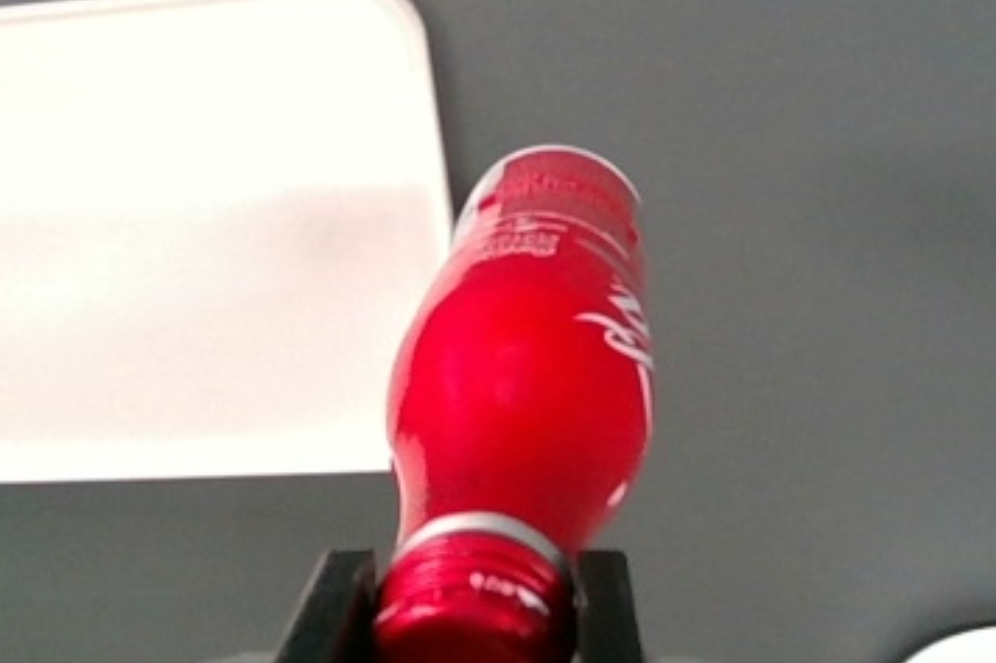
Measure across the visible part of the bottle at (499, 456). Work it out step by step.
True size: about 4.4 cm
Endpoints: (394, 448), (636, 467)
Size in the image = sqrt((636 - 394)^2 + (467 - 448)^2) = 243 px
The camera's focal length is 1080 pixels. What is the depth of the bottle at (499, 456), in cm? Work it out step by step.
Depth = focal length * true size / size in the image = 1080 * 4.4 / 243 = 19.6 cm
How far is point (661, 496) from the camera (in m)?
0.589
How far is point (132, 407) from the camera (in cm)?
59.9
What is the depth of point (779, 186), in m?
0.517
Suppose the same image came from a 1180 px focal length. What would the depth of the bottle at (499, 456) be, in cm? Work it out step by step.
Depth = focal length * true size / size in the image = 1180 * 4.4 / 243 = 21.4 cm
